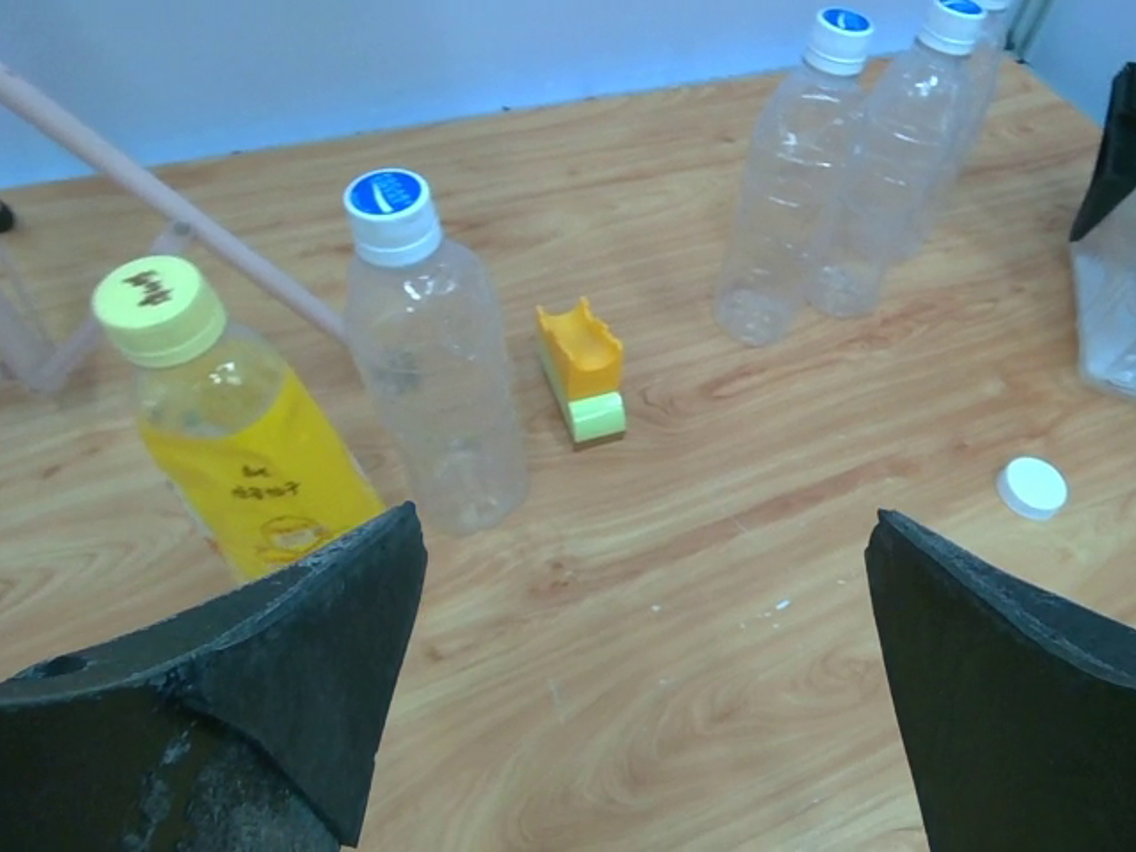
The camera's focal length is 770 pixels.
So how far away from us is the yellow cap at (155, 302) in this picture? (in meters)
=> 0.212 meters
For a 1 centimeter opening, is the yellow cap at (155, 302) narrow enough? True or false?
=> false
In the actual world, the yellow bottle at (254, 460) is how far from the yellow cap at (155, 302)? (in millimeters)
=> 61 millimeters
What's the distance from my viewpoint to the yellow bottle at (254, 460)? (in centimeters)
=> 25.3 centimeters
